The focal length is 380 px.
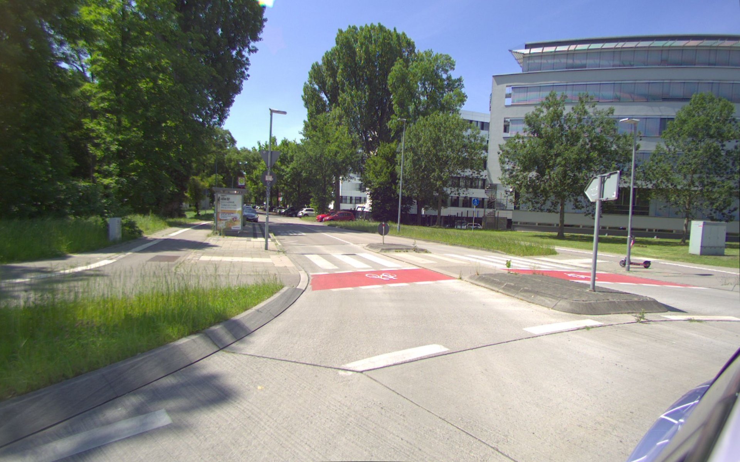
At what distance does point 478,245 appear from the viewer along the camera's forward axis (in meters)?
20.8

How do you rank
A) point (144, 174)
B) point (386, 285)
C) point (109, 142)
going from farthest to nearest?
point (144, 174) → point (109, 142) → point (386, 285)

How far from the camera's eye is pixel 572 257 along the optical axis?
54.1 ft

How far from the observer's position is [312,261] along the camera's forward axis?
12.0 meters

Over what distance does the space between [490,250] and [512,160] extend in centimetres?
1614

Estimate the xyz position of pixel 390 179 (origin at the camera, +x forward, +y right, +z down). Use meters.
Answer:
(50.27, 3.37, -6.01)

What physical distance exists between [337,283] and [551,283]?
4531mm

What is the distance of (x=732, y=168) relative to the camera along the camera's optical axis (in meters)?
28.9

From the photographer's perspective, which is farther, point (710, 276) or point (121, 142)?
point (121, 142)

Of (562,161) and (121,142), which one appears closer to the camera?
(121,142)

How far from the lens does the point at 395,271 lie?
10383 mm

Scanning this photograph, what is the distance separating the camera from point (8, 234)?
10.0 meters

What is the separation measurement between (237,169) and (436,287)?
239 ft

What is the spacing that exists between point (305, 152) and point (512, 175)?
1092 inches

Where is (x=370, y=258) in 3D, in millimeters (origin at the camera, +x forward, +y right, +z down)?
(13244, 205, 1063)

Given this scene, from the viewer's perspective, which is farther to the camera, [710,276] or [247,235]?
[247,235]

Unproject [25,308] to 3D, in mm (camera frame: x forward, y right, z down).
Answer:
(4608, -4087, 945)

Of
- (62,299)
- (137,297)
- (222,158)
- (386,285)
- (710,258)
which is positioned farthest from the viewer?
(222,158)

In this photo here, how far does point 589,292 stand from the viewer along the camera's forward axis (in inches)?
285

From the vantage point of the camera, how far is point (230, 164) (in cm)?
7334

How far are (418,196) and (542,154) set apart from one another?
858 inches

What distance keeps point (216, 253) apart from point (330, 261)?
149 inches

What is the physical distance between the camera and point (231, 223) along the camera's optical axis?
63.6 ft
